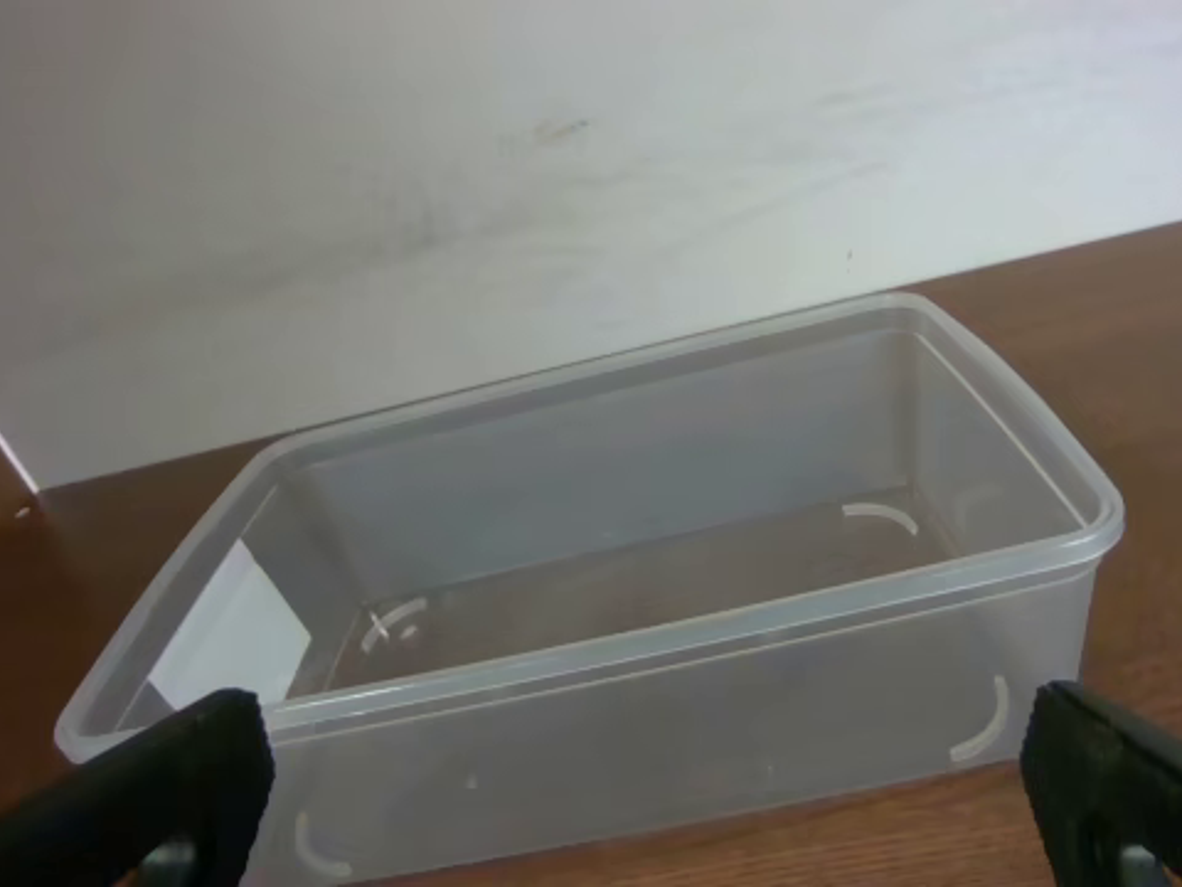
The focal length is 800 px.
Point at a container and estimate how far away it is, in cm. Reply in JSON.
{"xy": [663, 587], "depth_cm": 37.8}
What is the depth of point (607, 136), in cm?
55.5
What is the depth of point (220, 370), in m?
0.631
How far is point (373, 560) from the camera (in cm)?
41.0
